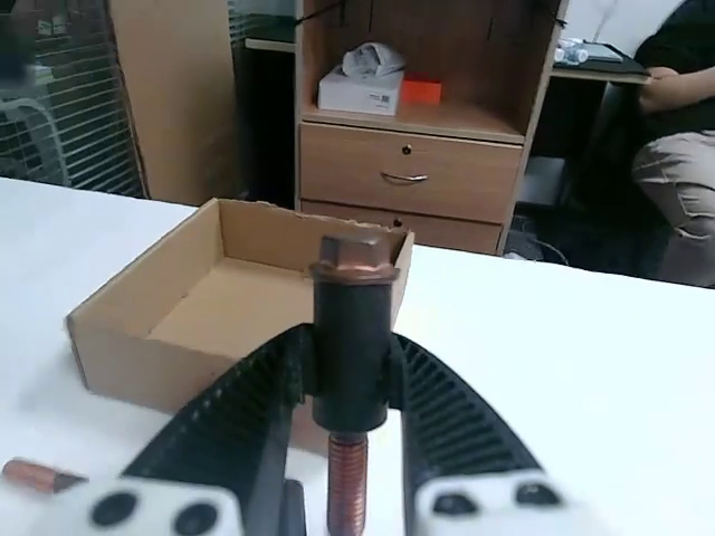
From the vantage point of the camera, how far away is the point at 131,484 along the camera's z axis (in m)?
0.078

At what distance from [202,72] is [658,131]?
4.176 feet

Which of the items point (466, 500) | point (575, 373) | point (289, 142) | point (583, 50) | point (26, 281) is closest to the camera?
point (466, 500)

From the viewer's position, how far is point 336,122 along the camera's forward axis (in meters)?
1.125

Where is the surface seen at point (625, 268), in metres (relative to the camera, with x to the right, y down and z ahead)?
(0.805, 0.000, 1.582)

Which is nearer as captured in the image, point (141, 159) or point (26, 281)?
point (26, 281)

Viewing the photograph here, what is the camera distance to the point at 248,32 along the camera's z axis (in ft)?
5.297

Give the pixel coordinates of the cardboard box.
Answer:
[124,324]

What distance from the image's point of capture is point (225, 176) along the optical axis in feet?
5.105

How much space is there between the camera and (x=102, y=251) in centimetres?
40.3

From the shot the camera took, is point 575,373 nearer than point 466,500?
No

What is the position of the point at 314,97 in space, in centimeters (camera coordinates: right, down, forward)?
(-12.8, -41.0, 121.1)

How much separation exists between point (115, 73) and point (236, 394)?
1.155 m

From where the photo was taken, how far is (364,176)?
1174mm

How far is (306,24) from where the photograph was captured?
1.113m

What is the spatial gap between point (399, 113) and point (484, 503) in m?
1.165

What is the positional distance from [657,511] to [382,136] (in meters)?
0.972

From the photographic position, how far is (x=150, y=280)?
309 millimetres
